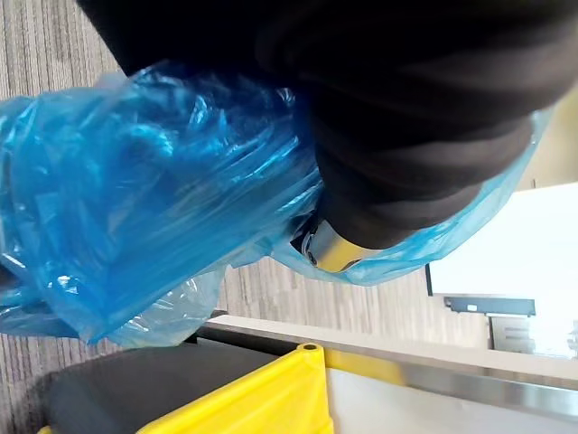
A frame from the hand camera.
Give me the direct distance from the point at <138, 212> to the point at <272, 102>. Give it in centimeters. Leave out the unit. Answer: 4.8
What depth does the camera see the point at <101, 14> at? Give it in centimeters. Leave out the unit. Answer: 6.7
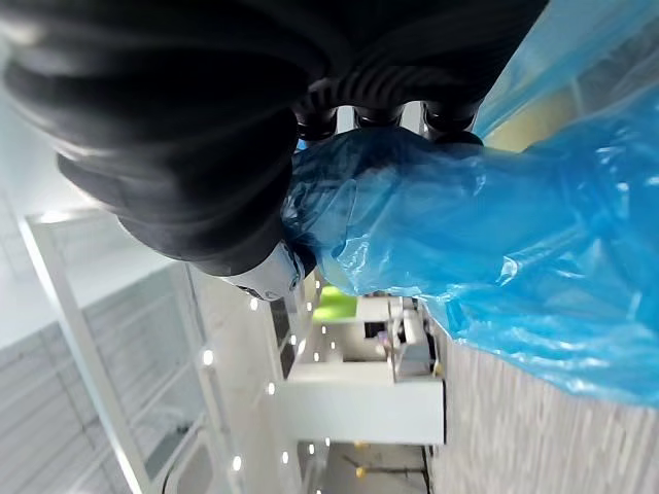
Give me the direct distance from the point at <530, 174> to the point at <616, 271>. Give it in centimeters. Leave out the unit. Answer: 3.2
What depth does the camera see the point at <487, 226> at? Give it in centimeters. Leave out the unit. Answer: 9.1
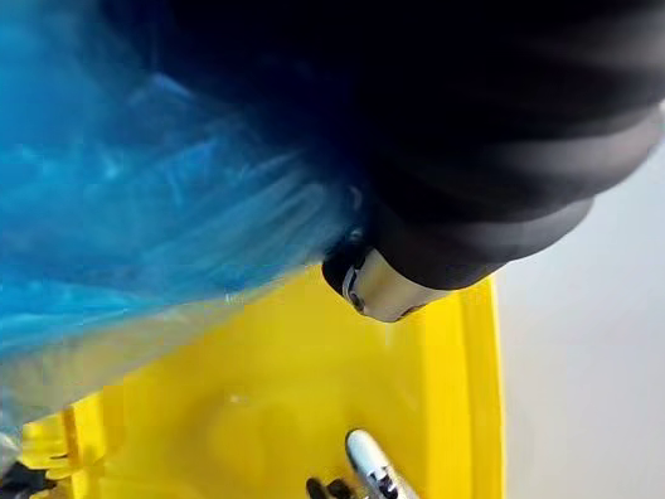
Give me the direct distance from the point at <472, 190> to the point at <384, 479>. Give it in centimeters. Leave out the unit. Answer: 17.2
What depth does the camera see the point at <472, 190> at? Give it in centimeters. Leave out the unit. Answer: 6.5
